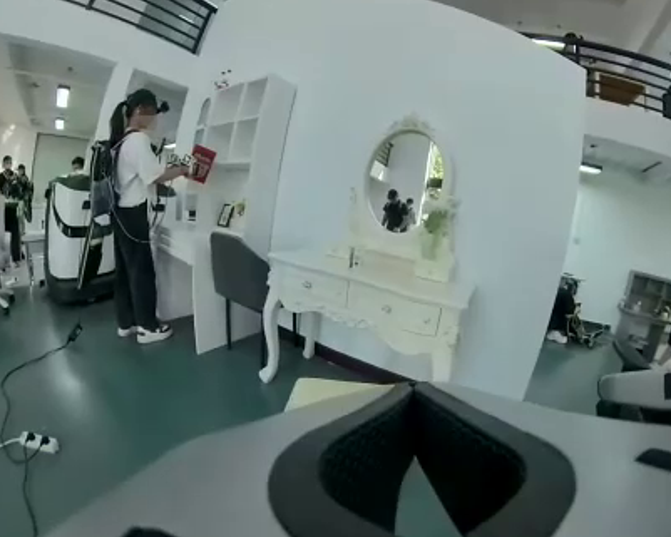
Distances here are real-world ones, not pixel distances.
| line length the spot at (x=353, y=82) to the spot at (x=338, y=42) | 0.42 metres |
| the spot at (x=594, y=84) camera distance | 1.41 metres |
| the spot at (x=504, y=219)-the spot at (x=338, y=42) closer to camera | the spot at (x=504, y=219) |
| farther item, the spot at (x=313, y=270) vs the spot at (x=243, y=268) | the spot at (x=243, y=268) |
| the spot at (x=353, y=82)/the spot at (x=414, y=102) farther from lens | the spot at (x=353, y=82) |
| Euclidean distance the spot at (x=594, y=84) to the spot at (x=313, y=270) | 3.44 metres |
